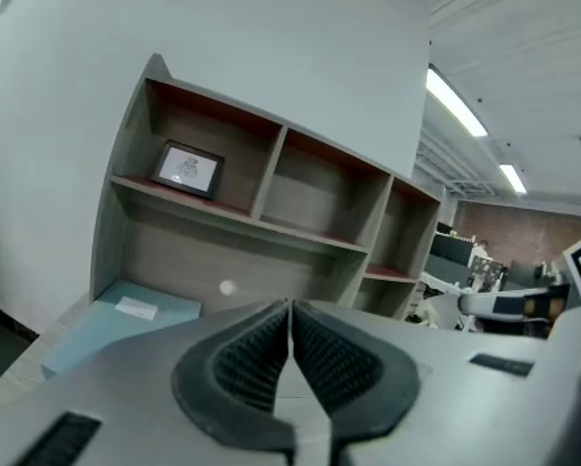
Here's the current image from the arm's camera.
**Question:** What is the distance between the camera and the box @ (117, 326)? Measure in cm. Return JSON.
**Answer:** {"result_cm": 31.9}

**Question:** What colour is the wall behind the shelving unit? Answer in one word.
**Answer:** White

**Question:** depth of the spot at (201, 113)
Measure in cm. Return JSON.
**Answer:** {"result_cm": 41.8}

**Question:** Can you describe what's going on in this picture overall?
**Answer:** A gripper with two dark, textured fingers points toward a wooden shelving unit standing against a plain wall. The shelves are mostly empty apart from a small dark-framed picture, and a flat pale blue object with a white label lies below it. To the right, the room opens up into a cluttered area with strip lights on the ceiling and a brownish wall at the back.

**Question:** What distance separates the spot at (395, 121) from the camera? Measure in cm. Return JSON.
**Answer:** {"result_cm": 61.7}

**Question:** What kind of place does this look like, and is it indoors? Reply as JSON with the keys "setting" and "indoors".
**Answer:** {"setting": "office or workshop-like room", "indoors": true}

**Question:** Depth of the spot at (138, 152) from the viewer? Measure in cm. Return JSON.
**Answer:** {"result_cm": 37.3}

